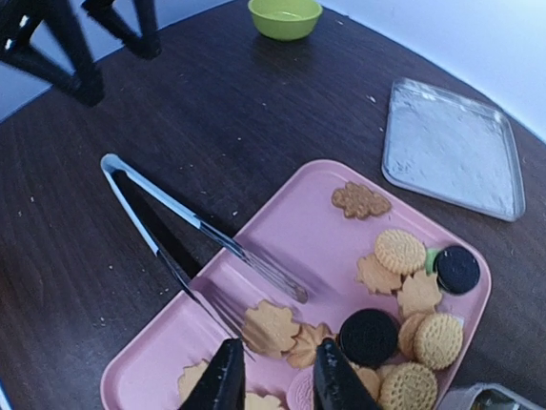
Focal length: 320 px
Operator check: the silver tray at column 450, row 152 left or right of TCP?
Right.
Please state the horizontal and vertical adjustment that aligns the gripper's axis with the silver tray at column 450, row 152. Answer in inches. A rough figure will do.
Right by 8 inches / down by 1 inch.
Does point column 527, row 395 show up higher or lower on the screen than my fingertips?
In the image, point column 527, row 395 appears lower than the fingertips.
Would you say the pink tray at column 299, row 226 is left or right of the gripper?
Right.
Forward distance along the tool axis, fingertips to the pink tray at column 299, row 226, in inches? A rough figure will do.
7 inches.
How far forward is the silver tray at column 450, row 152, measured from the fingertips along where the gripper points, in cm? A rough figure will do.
27 centimeters.
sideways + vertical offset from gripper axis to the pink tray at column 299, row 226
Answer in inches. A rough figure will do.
You'd move 1 inch right and 3 inches down.
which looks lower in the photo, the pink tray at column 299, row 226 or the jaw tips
In the photo, the jaw tips appear lower than the pink tray at column 299, row 226.
